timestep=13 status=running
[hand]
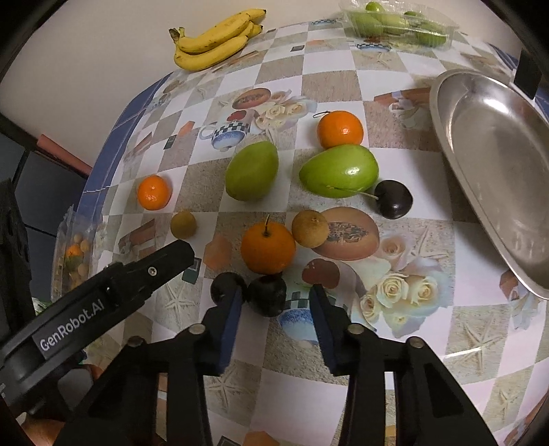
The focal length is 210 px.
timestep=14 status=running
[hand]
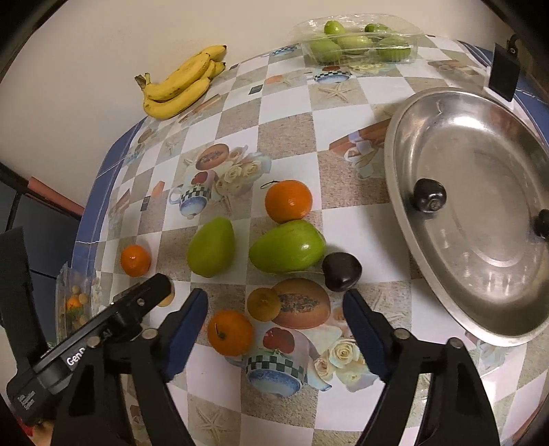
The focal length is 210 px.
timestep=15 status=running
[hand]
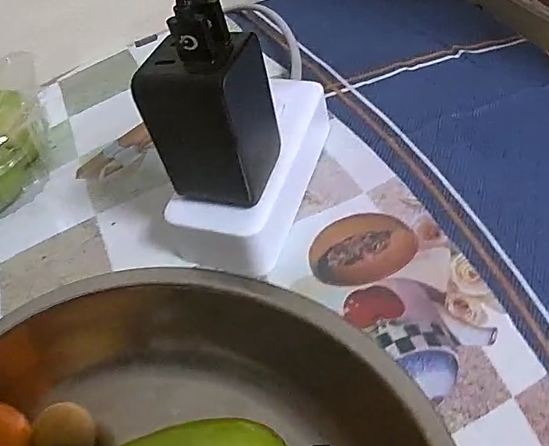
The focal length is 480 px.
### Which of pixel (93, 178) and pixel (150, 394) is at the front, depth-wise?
pixel (150, 394)

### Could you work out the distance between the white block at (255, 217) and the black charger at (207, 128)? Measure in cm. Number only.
4.7

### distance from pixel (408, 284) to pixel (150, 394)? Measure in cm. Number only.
12.0

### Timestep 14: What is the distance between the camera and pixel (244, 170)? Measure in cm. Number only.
21.4

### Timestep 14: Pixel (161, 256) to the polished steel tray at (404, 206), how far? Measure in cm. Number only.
25.5

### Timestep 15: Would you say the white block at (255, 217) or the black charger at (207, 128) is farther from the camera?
white block

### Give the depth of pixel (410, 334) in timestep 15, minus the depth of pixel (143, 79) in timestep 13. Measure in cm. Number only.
-23.2

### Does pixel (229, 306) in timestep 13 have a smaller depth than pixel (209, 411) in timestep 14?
yes

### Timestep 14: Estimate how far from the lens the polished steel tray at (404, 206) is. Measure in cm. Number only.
12.0

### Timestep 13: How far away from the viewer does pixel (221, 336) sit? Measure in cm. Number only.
7.8

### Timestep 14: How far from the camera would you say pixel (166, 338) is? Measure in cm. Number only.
6.7

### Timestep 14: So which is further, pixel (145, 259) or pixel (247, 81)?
pixel (247, 81)

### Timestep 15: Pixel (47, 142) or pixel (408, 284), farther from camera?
pixel (47, 142)

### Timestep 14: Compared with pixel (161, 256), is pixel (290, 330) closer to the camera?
yes

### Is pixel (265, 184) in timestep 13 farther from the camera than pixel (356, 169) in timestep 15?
no

